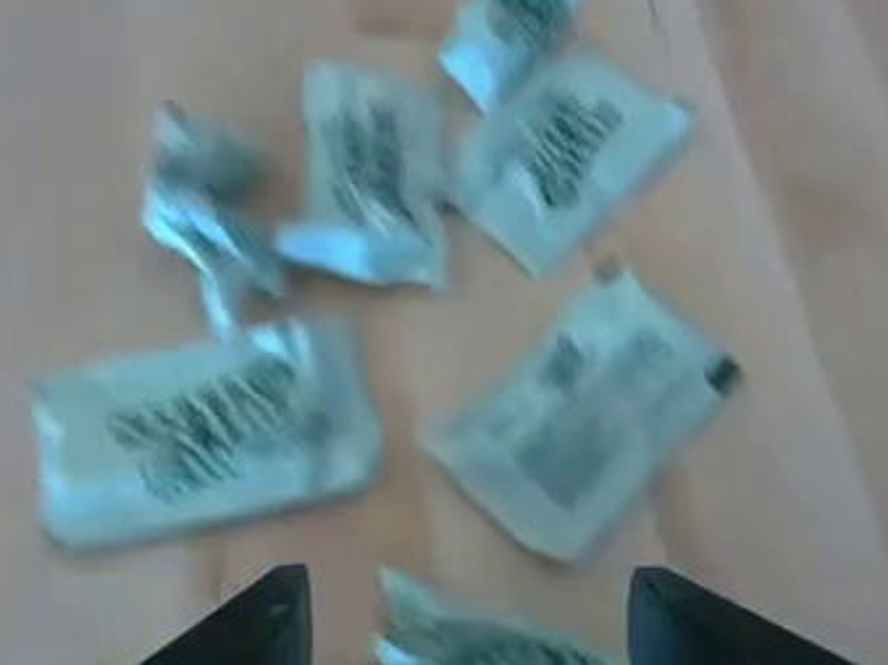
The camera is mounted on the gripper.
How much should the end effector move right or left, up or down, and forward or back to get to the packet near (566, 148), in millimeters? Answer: 28 millimetres to the right; 55 millimetres up; 106 millimetres forward
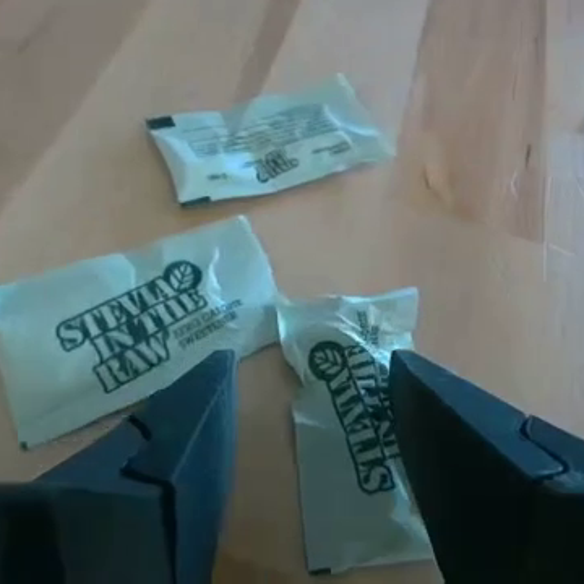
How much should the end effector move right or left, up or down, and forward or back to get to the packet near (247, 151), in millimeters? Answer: 18 millimetres to the left; 40 millimetres up; 52 millimetres forward
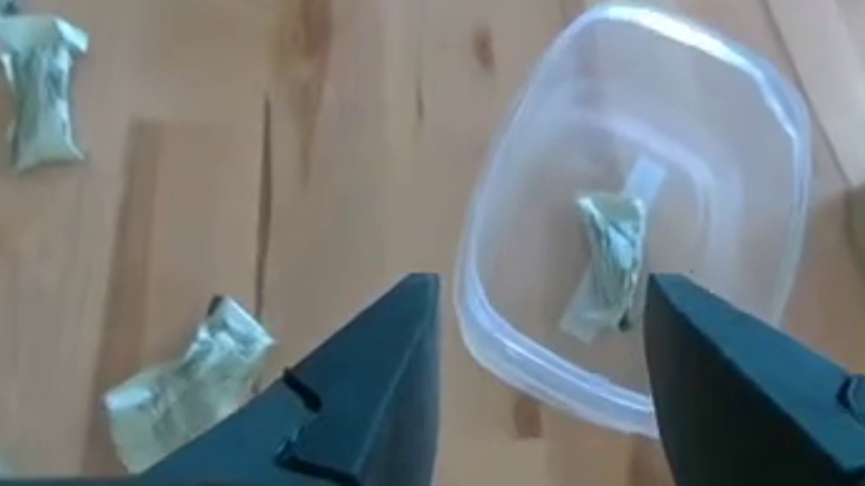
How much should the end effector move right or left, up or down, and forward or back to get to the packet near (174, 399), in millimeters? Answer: 96 millimetres to the left; 80 millimetres down; 92 millimetres forward
